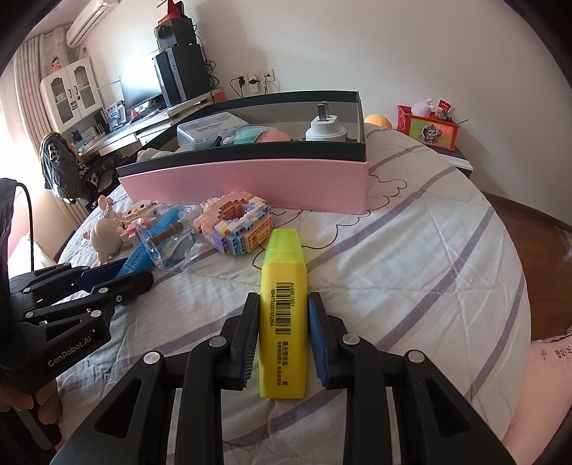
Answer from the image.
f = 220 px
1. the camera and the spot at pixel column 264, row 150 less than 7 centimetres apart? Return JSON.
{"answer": false}
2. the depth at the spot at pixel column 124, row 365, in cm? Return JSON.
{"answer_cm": 10.0}
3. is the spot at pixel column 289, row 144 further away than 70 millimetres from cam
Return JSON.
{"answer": true}
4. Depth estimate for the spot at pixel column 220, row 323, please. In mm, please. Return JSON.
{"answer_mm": 119}
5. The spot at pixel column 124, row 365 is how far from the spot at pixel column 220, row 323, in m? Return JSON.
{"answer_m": 0.077}
